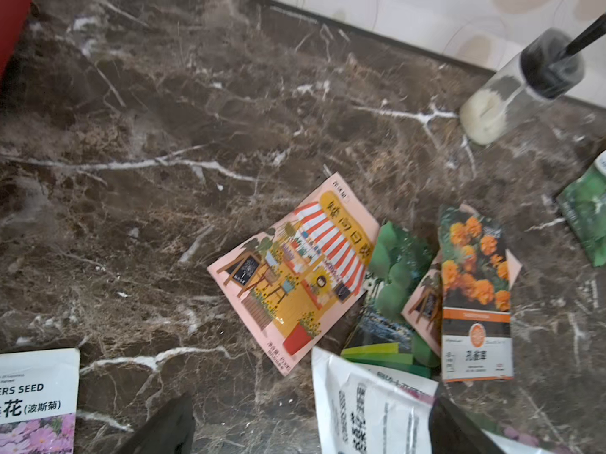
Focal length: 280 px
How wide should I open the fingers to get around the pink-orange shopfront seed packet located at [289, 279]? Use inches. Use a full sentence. The pink-orange shopfront seed packet located at [289, 279] measures 4.2 inches across.
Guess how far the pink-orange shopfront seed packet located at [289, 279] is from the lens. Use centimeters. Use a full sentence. The range from the camera to the pink-orange shopfront seed packet located at [289, 279] is 27.1 centimeters.
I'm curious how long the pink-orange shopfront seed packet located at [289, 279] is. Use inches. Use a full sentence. The real-world length of the pink-orange shopfront seed packet located at [289, 279] comes to approximately 6.7 inches.
